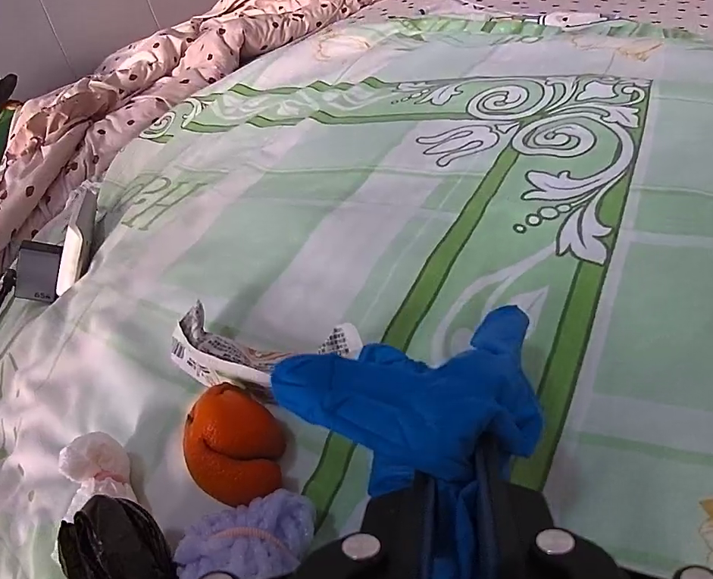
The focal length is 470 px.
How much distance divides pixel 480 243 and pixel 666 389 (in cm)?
13.5

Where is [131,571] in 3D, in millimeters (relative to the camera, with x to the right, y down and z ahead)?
(-87, 95, 131)

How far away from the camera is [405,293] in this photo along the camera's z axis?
0.253 meters

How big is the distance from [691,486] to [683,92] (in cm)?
33.9

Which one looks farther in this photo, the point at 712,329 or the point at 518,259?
the point at 518,259

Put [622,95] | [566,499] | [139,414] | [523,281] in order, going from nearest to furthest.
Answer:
[566,499], [523,281], [139,414], [622,95]

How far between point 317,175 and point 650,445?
1.046ft

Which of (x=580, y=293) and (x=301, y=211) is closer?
(x=580, y=293)

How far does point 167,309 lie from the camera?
1.066 feet

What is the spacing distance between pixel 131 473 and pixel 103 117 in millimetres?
926

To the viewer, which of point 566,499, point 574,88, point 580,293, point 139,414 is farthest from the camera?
point 574,88

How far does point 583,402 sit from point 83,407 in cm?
32.2

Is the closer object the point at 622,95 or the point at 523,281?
the point at 523,281

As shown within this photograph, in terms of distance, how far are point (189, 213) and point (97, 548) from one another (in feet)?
1.109

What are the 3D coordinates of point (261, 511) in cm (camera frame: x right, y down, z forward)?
(-4.0, 8.4, 16.3)

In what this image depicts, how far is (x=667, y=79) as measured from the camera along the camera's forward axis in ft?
1.055

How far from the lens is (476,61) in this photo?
0.479 metres

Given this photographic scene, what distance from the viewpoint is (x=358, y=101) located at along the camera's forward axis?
1.569 feet

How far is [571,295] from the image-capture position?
0.689ft

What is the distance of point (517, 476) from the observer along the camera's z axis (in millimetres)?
163

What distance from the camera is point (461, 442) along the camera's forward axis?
0.099m

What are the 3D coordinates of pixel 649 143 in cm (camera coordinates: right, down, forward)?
(19.9, -11.0, 27.0)

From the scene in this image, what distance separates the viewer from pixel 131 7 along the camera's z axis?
1.427 meters
